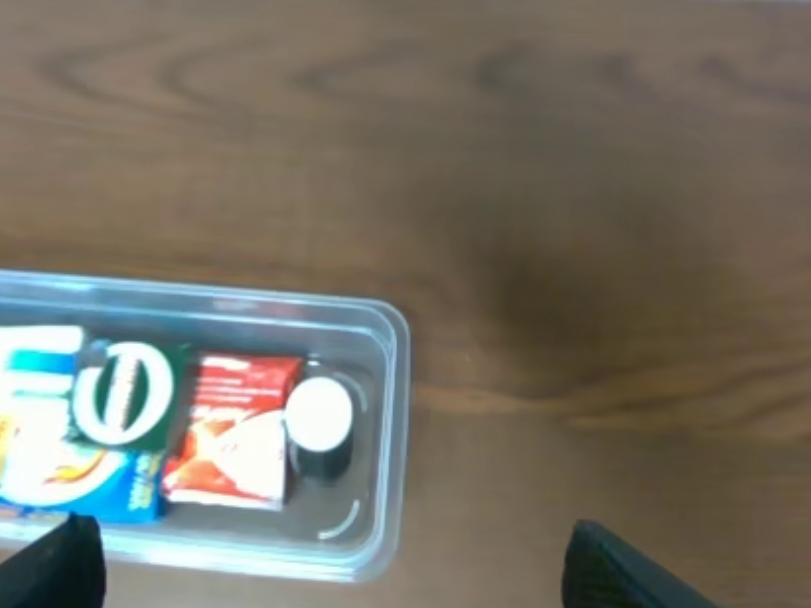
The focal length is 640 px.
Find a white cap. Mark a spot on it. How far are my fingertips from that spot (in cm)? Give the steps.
Where the fingertips would meet: at (332, 570), depth ~ 9.5 cm
White cap: at (320, 403), depth ~ 28.9 cm
Ahead = object depth - fingertip depth = 28.9 - 9.5 = 19.4 cm
Right of the fingertips ~ -0.6 cm
Down from the fingertips ~ -0.4 cm
Total distance = sqrt(ahead**2 + right**2 + down**2) = sqrt(19.4**2 + (-0.6)**2 + (-0.4)**2) = 19.4 cm
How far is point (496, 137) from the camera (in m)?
0.459
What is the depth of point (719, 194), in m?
0.439
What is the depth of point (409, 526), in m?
0.382
